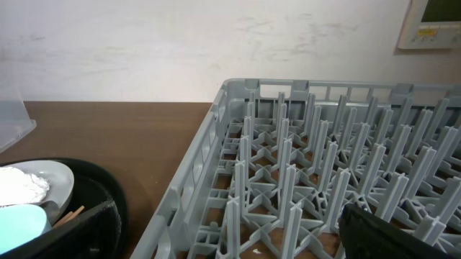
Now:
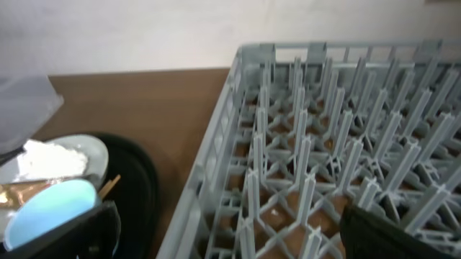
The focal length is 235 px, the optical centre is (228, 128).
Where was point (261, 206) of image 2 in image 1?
[241, 242]
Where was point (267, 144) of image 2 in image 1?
[250, 176]
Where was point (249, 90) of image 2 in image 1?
[233, 122]
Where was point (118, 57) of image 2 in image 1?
[102, 86]
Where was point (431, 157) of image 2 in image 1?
[416, 194]
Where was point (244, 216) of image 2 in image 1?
[222, 253]
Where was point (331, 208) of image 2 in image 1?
[319, 245]
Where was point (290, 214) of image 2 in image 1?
[274, 252]
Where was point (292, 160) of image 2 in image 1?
[276, 194]
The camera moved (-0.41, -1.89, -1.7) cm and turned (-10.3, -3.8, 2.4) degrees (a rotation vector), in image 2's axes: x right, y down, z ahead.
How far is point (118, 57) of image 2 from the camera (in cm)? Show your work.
Same point in image 1: (102, 86)
Lens distortion: small
Without the rotation = (102, 86) rotated by (10.3, 3.8, -2.4) degrees = (114, 48)
Parallax in y = 48 − 57 = -9 px, too small to triangulate
Estimated depth ≈ 64.4 cm
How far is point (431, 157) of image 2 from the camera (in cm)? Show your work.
Same point in image 1: (416, 194)
Lens distortion: small
Without the rotation = (416, 194) rotated by (10.3, 3.8, -2.4) degrees = (438, 144)
Parallax in y = 144 − 157 = -13 px
Pixels from centre = 144 − 128 = 16 px
Depth = (focal length × move down − pixels from centre × move ahead) / parallax = (235 × (-1.89) − 16 × (-1.7)) / (-13) = (-444.15 − (-27.2)) / (-13) = -416.95 / (-13) = 32.1 cm
